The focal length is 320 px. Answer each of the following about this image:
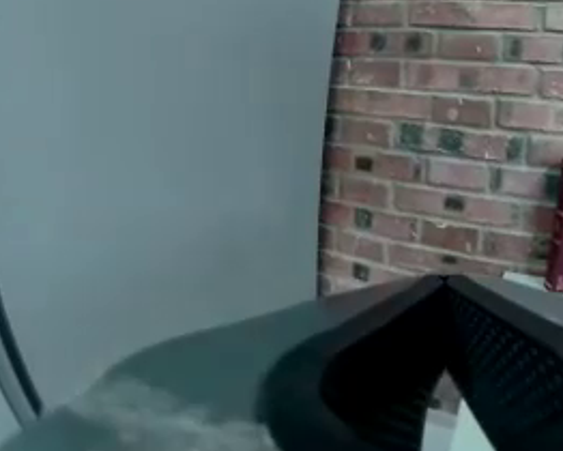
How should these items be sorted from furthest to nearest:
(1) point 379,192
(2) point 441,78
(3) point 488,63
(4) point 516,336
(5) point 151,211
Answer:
1. (1) point 379,192
2. (2) point 441,78
3. (3) point 488,63
4. (5) point 151,211
5. (4) point 516,336

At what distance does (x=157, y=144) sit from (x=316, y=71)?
290mm

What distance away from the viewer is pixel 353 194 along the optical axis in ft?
2.12

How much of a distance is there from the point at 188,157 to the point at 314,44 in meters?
0.28

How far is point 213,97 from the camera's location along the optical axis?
0.38 meters

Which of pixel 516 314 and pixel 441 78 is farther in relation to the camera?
pixel 441 78

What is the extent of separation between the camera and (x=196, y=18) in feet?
1.06

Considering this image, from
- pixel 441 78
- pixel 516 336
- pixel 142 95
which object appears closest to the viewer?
pixel 516 336

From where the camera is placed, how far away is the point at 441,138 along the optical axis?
1.634 ft

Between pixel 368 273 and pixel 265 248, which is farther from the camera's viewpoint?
pixel 368 273

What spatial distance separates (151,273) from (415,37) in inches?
20.88

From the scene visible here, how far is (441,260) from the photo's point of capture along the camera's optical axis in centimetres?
56.7

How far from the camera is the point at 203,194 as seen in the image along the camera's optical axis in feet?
1.36

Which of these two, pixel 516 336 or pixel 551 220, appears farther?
pixel 551 220

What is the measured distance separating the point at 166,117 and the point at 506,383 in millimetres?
357

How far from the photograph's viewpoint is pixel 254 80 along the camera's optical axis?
0.42m

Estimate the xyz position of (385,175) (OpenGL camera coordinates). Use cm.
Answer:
(18.9, 8.9, -58.9)

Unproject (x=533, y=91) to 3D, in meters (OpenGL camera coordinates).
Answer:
(0.385, 0.193, -0.369)

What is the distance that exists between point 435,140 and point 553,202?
0.768 ft

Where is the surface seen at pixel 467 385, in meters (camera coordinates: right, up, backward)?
(0.054, -0.057, -0.097)

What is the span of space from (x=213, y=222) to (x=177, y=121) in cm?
13.5

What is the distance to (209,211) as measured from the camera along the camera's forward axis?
43.0 centimetres

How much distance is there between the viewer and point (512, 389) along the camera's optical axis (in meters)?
0.07
